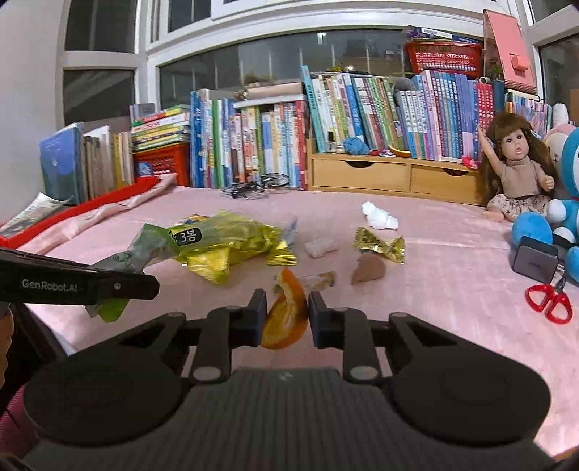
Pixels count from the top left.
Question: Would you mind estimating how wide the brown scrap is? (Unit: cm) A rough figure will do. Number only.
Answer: 4

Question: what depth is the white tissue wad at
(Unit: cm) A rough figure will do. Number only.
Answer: 41

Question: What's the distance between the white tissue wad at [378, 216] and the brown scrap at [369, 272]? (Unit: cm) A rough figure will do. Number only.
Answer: 15

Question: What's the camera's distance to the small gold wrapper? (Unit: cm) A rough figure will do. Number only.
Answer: 32

